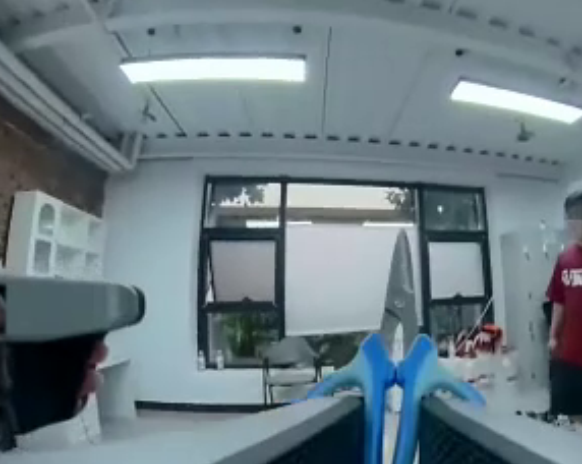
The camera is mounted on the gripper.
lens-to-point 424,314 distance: 319 centimetres
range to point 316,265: 341 centimetres
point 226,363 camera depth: 330 centimetres
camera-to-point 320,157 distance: 326 centimetres
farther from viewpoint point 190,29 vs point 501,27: point 190,29
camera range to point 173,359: 311 centimetres
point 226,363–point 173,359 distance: 56 centimetres
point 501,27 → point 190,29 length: 201 centimetres
